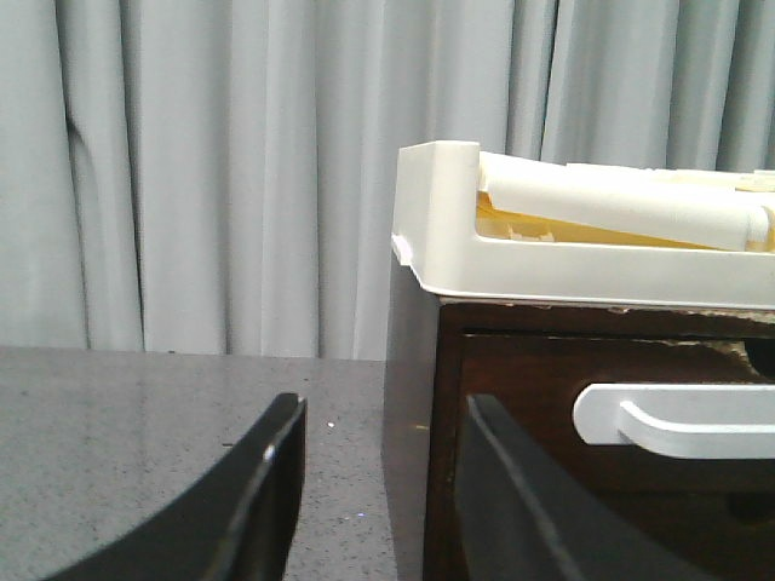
How far should you strafe to line up with the white-handled drawer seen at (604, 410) (cm)?
=> right 10.6 cm
After going 30 cm forward, am I still short of the white-handled drawer?
=> nope
